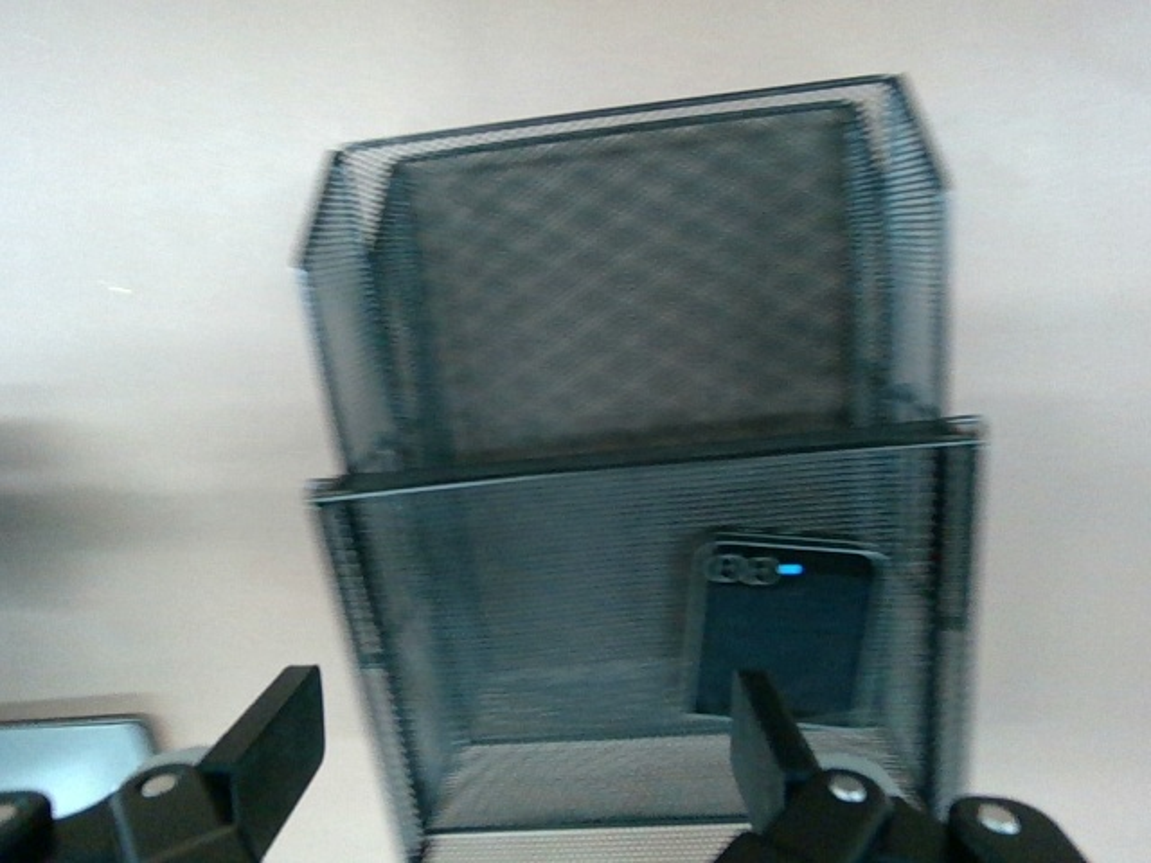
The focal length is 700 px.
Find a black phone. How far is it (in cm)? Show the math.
Position in the image: (781, 606)
Opposite edges: (689, 619), (867, 634)
Size in pixels = sqrt((867 - 689)^2 + (634 - 619)^2) = 179 px
True size ≈ 7.0 cm
Depth = focal length * true size / size in pixels = 700 * 7.0 / 179 = 27.4 cm
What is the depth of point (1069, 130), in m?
0.35
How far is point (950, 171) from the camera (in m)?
0.36
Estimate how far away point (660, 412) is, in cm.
40.4
